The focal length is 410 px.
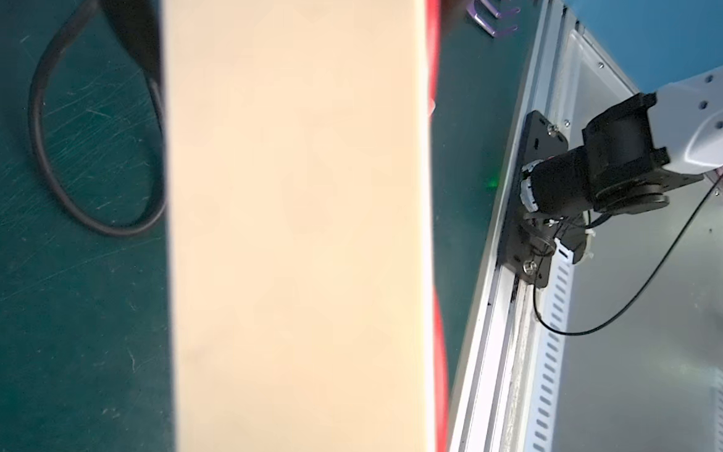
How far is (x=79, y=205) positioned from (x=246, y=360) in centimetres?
24.5

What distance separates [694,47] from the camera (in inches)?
25.10

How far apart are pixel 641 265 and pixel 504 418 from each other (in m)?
0.334

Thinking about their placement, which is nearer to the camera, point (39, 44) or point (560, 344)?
point (39, 44)

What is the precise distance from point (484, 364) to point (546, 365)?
9.2 cm

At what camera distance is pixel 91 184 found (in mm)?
242

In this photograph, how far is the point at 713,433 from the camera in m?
0.623

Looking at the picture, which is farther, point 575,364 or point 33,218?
point 575,364

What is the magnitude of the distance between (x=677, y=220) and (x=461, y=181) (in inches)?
18.06

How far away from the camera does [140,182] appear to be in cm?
25.8

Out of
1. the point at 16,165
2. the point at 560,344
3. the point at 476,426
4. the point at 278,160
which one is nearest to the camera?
the point at 278,160

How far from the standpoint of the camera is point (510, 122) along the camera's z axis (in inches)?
19.64

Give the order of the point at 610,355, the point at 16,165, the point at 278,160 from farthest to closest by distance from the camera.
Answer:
the point at 610,355 > the point at 16,165 > the point at 278,160

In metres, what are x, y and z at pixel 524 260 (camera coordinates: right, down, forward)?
(0.168, 0.035, 0.453)

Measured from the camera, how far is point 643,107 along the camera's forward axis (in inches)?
15.19

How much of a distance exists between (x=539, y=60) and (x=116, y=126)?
49.9 centimetres

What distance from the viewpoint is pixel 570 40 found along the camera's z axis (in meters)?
0.600

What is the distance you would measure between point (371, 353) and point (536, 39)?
1.958 feet

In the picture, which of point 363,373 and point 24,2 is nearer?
point 363,373

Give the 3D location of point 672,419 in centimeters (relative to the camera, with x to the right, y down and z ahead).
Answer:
(39.6, 23.3, 57.1)

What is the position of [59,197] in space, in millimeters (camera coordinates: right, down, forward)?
(-178, -15, 229)

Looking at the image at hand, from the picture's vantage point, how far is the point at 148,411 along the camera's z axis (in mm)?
239

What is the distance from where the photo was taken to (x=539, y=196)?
46.2 cm
